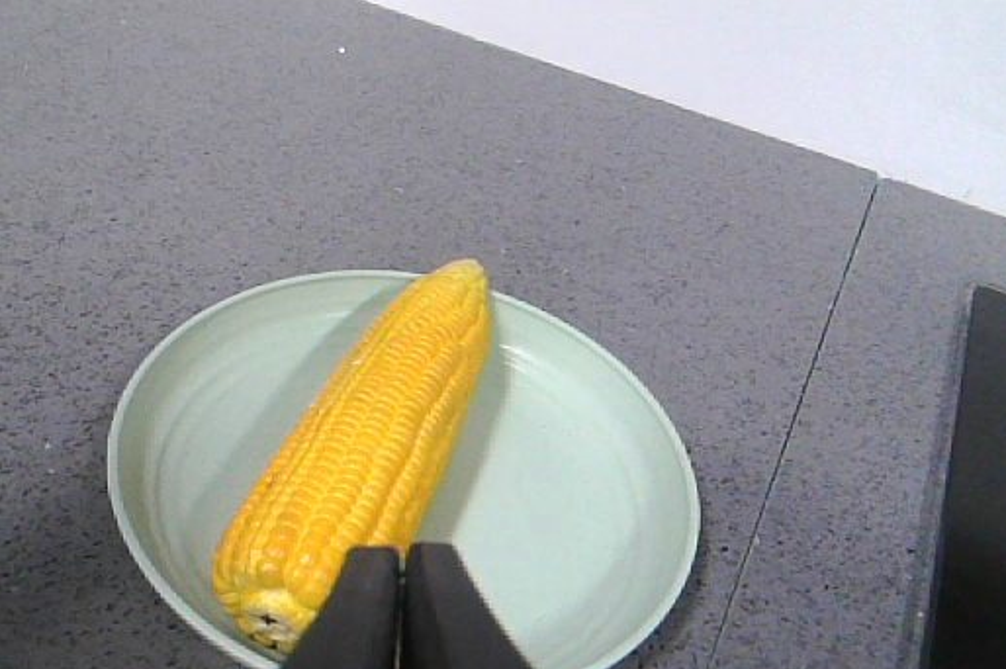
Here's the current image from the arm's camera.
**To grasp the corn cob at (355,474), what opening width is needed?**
About 4.8 centimetres.

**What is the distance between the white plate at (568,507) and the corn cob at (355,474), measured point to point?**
About 7.9 centimetres.

